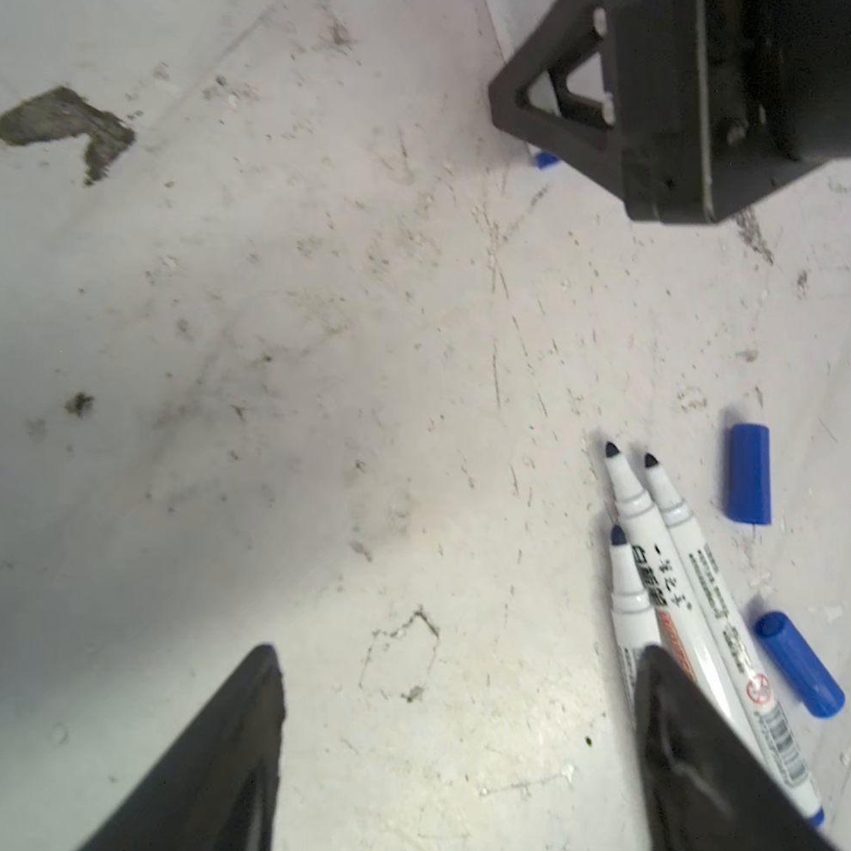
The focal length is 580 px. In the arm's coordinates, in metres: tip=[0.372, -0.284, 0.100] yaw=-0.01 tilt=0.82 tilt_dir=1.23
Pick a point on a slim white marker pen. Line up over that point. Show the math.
Slim white marker pen: pixel (712, 582)
Where the gripper would land: (368, 626)
Gap right in the picture ≈ 0.113 m
Gap up in the picture ≈ 0.008 m
Picture right, in the arm's axes = (cos(yaw), sin(yaw)) = (cos(-0.01), sin(-0.01)) = (1.000, -0.010)
Picture up, in the arm's axes = (-sin(yaw), cos(yaw)) = (0.010, 1.000)
Move = gap right × picture right + gap up × picture up = 0.113 × (1.000, -0.010) + 0.008 × (0.010, 1.000) = (0.113, 0.007) m
Goal = tip + move = (0.372, -0.284) + (0.113, 0.007) = (0.485, -0.277) m
Length of the move = √(0.113² + 0.007²) = 0.113 m
Lined up before moving (within 0.02 m)? 0.113 ≥ 0.02, so no
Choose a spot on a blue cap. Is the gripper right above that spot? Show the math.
Blue cap: pixel (785, 647)
Where the gripper would land: (368, 626)
Gap right in the picture ≈ 0.147 m
Gap up in the picture ≈ -0.013 m
Picture right, in the arm's axes = (cos(yaw), sin(yaw)) = (cos(-0.01), sin(-0.01)) = (1.000, -0.010)
Picture up, in the arm's axes = (-sin(yaw), cos(yaw)) = (0.010, 1.000)
Move = gap right × picture right + gap up × picture up = 0.147 × (1.000, -0.010) + (-0.013) × (0.010, 1.000) = (0.147, -0.014) m
Goal = tip + move = (0.372, -0.284) + (0.147, -0.014) = (0.519, -0.298) m
Length of the move = √(0.147² + (-0.014)²) = 0.148 m
Lined up (within 0.02 m)? 0.148 ≥ 0.02, so no
